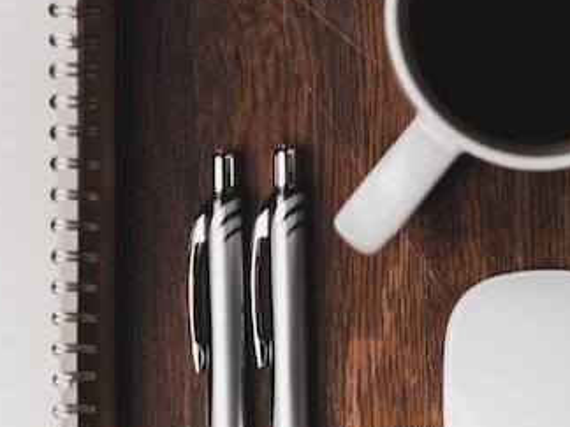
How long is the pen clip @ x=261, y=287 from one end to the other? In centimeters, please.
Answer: 5 cm
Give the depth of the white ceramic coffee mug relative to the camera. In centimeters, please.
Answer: 56 cm
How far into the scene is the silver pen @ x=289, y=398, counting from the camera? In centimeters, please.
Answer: 58 cm
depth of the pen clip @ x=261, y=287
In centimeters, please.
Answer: 58 cm
